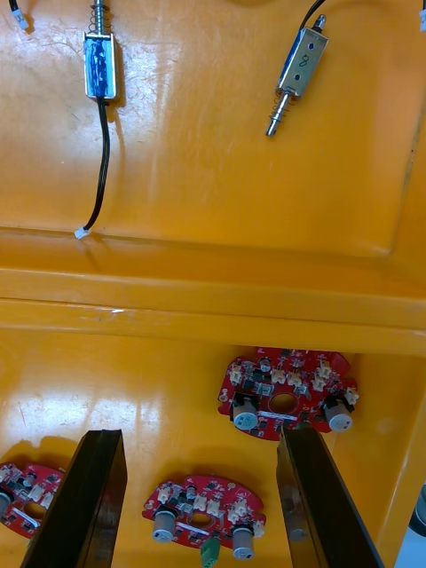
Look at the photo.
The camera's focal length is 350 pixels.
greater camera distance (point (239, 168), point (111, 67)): point (239, 168)
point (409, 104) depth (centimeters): 20
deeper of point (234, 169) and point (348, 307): point (234, 169)
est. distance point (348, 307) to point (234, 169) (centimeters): 10
